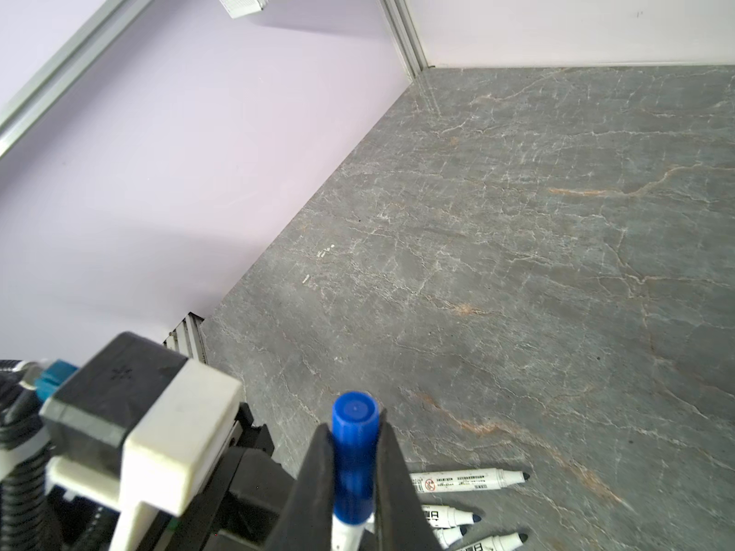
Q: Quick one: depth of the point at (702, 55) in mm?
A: 356 millimetres
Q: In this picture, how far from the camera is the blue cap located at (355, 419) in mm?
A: 84 millimetres
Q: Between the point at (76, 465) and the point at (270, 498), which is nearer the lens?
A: The point at (76, 465)
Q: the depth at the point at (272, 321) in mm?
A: 509 millimetres
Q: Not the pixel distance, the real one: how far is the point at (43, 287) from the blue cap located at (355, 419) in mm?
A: 687 millimetres
